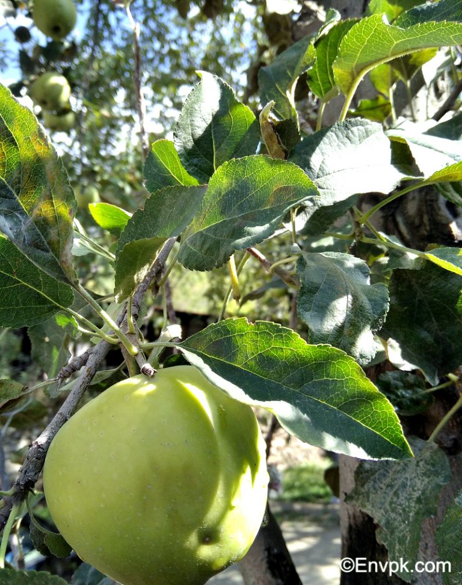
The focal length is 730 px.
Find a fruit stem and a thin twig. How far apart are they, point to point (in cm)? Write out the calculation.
Fruit stem: pixel (107, 320), depth: about 25.0 cm
Thin twig: pixel (276, 270), depth: about 33.3 cm
Difference across the image: about 6.6 cm
Depth difference = 33.3 - 25.0 = 8.3 cm
Total distance = sqrt(difference across the image^2 + depth difference^2) = sqrt(6.6^2 + 8.3^2) = 10.6 cm
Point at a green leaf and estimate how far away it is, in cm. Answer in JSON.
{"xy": [299, 387], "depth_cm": 23.6}
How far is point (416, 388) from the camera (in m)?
0.34
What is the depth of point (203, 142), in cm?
30.2
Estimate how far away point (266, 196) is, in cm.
24.5
